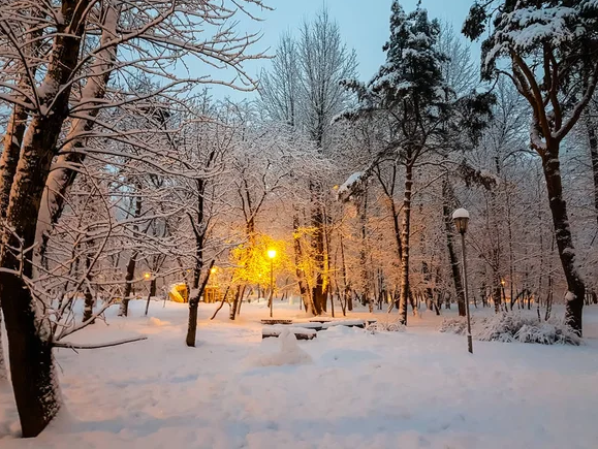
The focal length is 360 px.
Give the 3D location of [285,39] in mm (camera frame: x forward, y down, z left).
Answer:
(20433, -10442, 759)

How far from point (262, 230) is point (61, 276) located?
15.0 metres

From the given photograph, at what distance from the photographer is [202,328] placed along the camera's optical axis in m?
11.8

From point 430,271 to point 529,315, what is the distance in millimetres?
12714

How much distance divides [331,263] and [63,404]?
17256 mm

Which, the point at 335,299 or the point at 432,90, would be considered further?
the point at 335,299

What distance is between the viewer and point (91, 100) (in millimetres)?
3179

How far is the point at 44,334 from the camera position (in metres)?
3.08

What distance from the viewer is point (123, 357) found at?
7.12m

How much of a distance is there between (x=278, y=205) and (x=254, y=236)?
3670 millimetres

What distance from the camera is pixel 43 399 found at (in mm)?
3109

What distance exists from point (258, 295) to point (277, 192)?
33935 mm

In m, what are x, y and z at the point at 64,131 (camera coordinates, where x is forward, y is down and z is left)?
(5.79, -1.49, 3.76)

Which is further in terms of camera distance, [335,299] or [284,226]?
[335,299]

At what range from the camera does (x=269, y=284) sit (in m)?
17.0

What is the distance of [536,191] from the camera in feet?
65.1

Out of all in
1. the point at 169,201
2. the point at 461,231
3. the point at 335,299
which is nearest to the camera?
the point at 169,201

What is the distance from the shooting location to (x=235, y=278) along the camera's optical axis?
563 inches

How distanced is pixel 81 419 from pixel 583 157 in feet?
69.8

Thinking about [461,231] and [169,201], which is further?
[461,231]

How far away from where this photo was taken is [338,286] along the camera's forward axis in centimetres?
2159

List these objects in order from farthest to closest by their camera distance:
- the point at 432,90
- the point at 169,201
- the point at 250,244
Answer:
the point at 250,244 > the point at 432,90 > the point at 169,201

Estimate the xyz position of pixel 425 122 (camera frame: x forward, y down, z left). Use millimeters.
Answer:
(12736, -3604, -4439)
